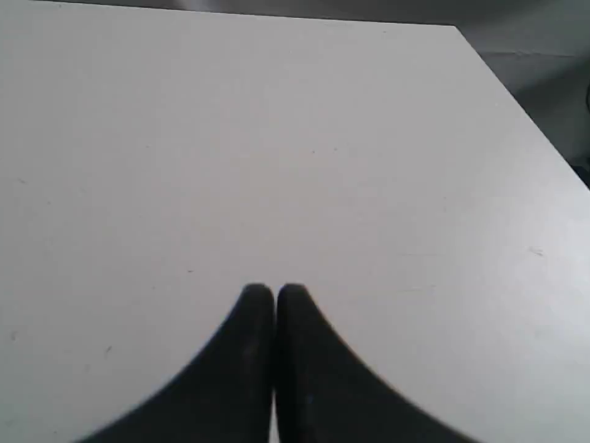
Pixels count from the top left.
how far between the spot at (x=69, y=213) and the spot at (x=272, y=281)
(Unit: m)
0.139 m
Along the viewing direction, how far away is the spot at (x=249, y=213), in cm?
37.7 cm
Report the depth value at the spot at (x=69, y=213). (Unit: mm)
350 mm
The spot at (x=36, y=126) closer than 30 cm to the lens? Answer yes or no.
no
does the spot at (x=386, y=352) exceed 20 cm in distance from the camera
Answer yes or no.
yes
